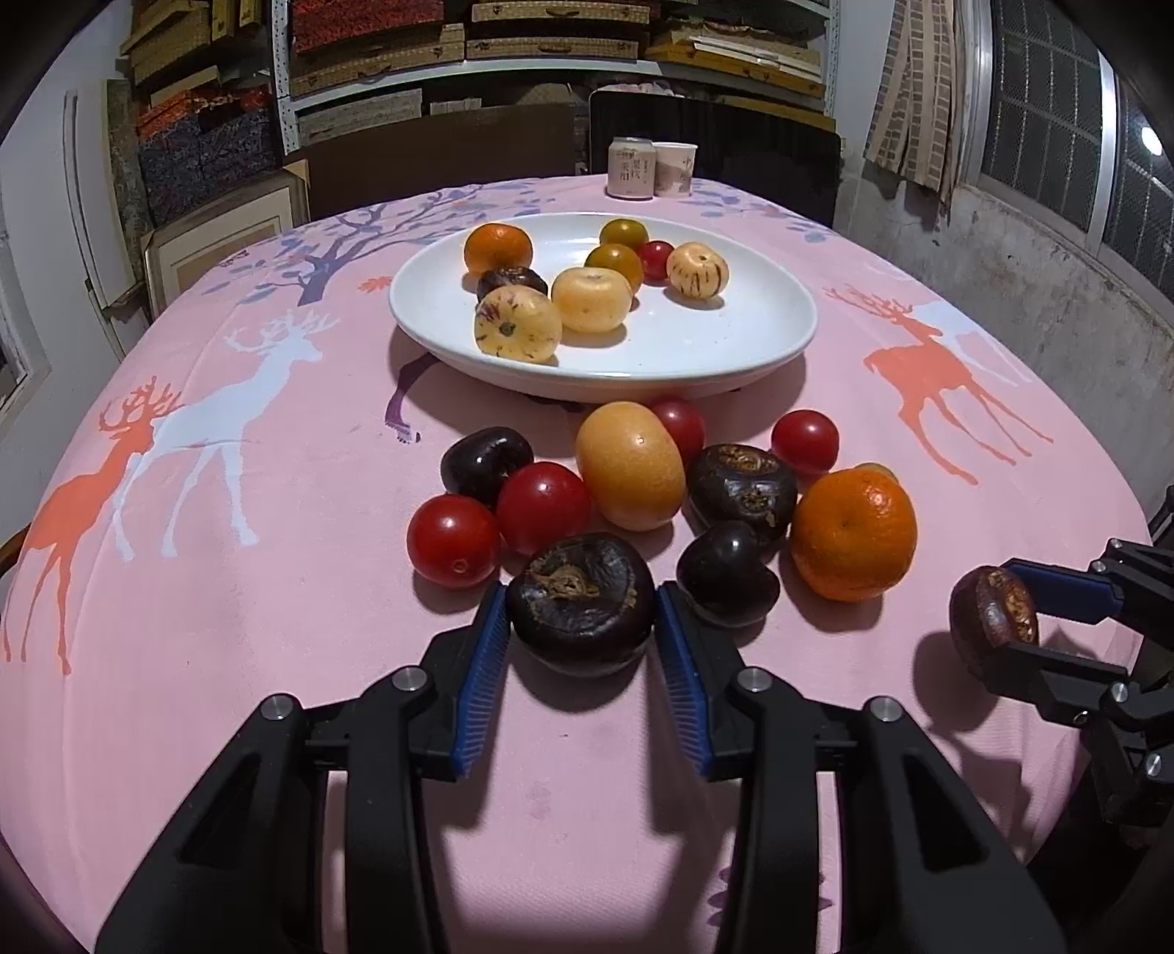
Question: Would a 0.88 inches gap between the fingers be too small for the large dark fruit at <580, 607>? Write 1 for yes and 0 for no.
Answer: 1

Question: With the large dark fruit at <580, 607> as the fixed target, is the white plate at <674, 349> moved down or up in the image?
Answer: down

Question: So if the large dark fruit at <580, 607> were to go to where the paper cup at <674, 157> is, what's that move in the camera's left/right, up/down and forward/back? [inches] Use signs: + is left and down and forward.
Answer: (-5.2, -19.3, 15.4)

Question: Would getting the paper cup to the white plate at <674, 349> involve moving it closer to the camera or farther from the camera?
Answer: closer

